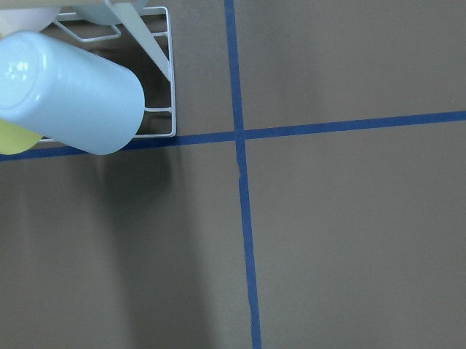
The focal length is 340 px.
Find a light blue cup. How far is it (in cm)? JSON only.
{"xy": [73, 91], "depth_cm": 20.6}
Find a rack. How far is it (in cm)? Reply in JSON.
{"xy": [169, 77], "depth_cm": 34.1}
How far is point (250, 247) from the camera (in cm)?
35.5
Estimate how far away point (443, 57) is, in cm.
34.9
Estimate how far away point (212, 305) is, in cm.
35.7
